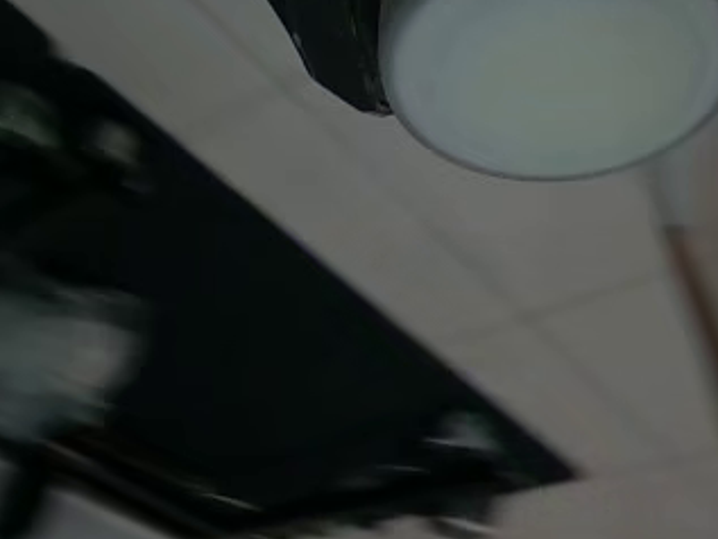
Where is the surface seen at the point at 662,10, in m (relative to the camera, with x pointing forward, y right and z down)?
(0.069, 0.025, -0.021)

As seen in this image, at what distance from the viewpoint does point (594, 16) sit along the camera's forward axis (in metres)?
0.070

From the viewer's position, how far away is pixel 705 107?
0.079m

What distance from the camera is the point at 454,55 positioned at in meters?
0.075

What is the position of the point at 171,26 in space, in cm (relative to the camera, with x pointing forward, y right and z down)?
(98.0, -20.2, -26.4)

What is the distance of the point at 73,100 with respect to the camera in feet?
3.533

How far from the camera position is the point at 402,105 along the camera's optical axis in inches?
3.23

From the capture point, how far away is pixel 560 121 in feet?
0.270

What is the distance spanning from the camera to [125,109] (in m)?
1.085

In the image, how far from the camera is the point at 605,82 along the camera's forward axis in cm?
7.7

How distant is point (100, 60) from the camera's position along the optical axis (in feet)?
3.384

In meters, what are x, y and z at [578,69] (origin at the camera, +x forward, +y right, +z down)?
(0.076, 0.019, -0.018)
